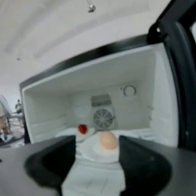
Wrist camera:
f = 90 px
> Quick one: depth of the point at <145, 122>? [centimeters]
29.5 cm or so.
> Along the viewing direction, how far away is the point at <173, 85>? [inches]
Roughly 4.0 in.
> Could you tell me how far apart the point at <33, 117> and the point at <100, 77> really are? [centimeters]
approx 24.6 cm
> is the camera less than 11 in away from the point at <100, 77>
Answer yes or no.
Yes
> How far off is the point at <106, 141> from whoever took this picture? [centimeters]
Roughly 20.6 cm from the viewpoint.
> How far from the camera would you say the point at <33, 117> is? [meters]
Looks like 0.248 m.
